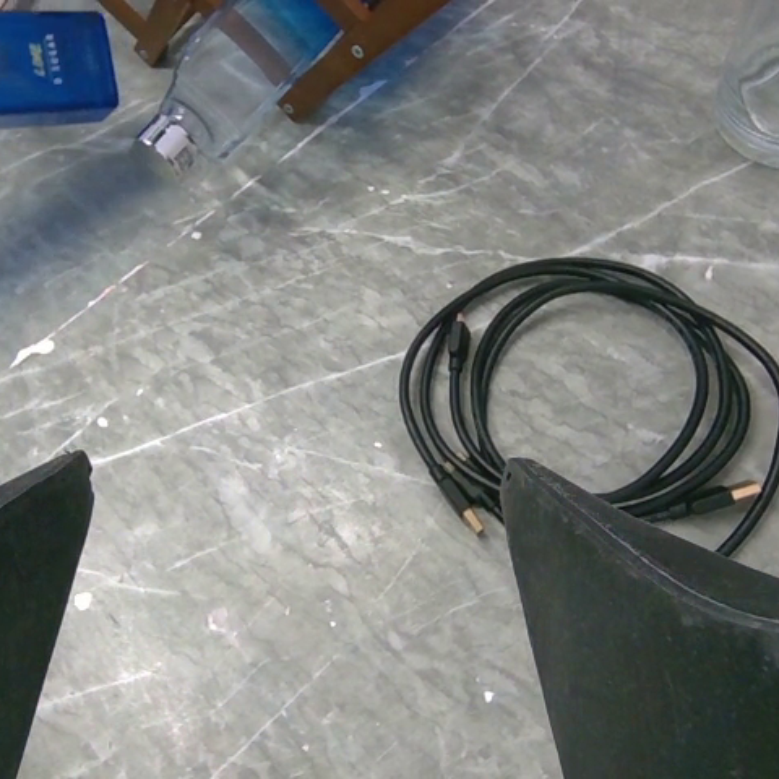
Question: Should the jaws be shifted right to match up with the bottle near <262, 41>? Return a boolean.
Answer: False

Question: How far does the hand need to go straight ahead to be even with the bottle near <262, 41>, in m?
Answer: About 0.348 meters

